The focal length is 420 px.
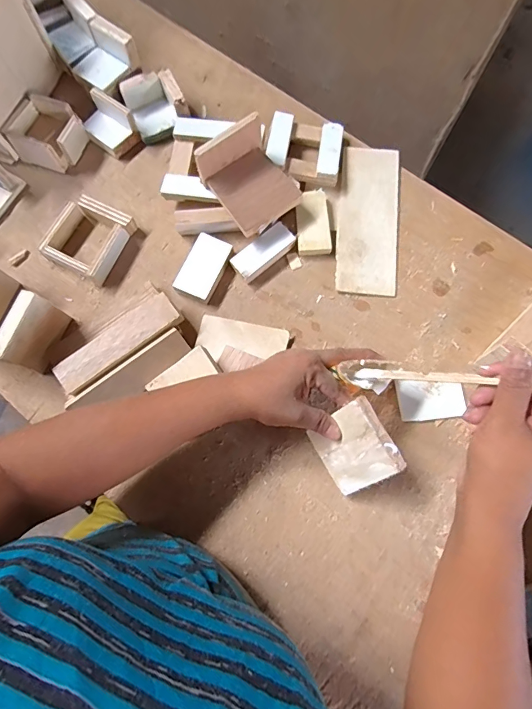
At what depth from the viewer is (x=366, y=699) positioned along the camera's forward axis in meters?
0.40

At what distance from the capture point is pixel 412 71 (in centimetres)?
64.2

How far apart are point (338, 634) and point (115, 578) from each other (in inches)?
9.80

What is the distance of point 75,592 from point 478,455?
0.915 feet

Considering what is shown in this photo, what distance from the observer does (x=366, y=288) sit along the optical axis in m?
0.50

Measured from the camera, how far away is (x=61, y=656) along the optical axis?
21.0 cm

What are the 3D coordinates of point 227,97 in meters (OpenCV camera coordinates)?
(-0.052, -0.351, 0.578)

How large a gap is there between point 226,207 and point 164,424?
0.27 meters

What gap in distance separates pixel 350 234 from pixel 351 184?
0.07m

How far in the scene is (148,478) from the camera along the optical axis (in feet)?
1.49

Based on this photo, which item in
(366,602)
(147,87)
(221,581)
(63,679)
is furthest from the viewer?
(147,87)

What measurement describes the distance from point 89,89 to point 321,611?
0.66 meters

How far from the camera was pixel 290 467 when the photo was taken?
45.3cm

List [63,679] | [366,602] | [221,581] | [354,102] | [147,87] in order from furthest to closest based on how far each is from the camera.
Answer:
[354,102], [147,87], [366,602], [221,581], [63,679]

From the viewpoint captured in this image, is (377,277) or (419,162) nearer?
(377,277)

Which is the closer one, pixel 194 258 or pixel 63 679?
pixel 63 679

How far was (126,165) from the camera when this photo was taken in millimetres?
555

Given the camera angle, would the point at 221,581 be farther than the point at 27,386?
No

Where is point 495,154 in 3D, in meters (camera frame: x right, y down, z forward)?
(0.418, -0.363, 0.770)

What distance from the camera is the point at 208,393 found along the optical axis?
38.1cm

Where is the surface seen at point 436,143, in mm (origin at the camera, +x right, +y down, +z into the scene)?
(285, -352, 709)

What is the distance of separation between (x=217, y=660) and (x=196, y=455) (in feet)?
0.74

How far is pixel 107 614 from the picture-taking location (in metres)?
0.25
